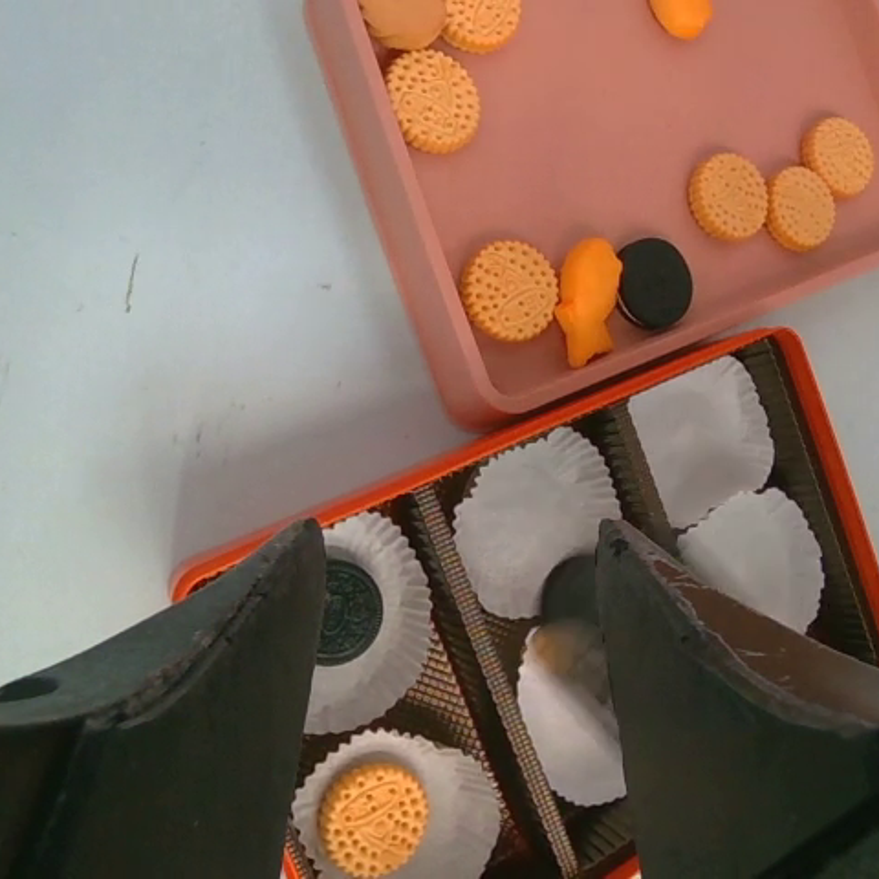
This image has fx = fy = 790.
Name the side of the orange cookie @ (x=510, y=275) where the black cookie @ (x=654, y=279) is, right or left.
right
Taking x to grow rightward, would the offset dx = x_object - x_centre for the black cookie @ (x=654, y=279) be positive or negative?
positive
